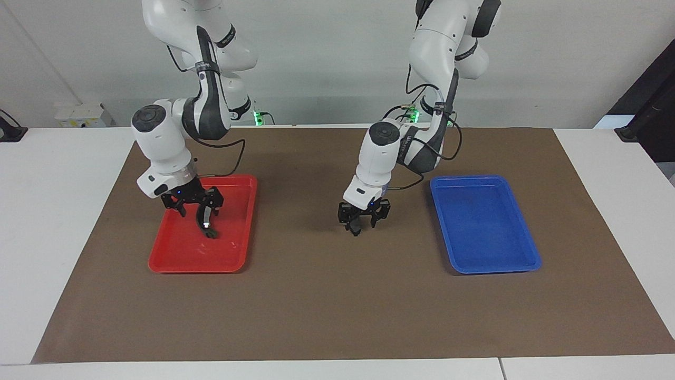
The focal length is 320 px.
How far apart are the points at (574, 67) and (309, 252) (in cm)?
186.9
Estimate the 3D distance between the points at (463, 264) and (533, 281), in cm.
19.5
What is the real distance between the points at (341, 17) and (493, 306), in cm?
137.2
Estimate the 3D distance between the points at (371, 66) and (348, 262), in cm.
121.7
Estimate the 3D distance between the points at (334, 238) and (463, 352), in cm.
44.2
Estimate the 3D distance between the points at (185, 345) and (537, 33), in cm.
198.6
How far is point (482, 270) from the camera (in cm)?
90.3
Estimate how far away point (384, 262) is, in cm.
93.0
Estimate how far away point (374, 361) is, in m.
0.78
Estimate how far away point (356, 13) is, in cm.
151.8
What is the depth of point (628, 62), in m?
1.79
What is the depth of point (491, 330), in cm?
82.5
